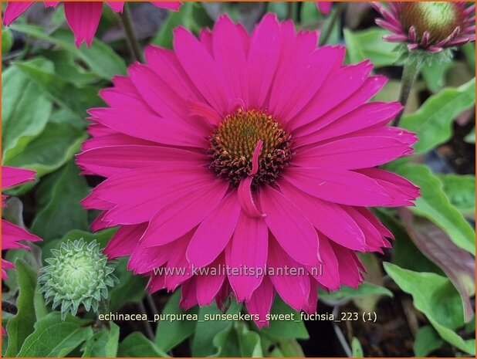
<question>Guess how far the flower center disc at x=244, y=145 is from the lens. A rough figure will do. Spell it out.</question>
<answer>twenty-four centimetres</answer>
<question>Distance from the flower stem at x=407, y=83 to the spiky green bud at x=77, y=276? A rough figure will do. Spell it out.</question>
<answer>twelve centimetres</answer>
<question>Tell me the distance from the viewpoint to the pink coneflower at x=246, y=165. A rough figure will do. Spell it out.</question>
<answer>twenty-four centimetres</answer>
<question>Q: distance between the flower center disc at x=244, y=145 and the pointed green leaf at x=87, y=55? A rough figure will do. Spell it out.</question>
<answer>eight centimetres</answer>
